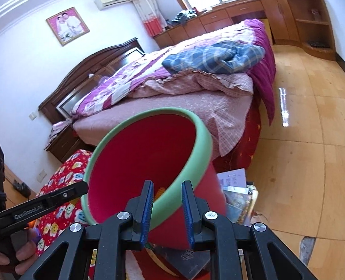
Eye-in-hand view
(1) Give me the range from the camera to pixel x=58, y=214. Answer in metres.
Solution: 0.254 metres, roughly.
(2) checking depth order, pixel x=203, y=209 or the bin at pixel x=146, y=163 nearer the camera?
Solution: Pixel x=203, y=209 is closest.
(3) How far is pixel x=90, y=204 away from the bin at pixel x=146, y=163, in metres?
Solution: 0.166 metres
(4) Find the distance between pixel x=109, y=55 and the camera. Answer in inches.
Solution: The depth is 88.4 inches.
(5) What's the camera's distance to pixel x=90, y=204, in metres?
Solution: Close to 0.229 metres.
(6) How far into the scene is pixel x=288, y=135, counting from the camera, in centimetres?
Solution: I'd say 74.7 centimetres.
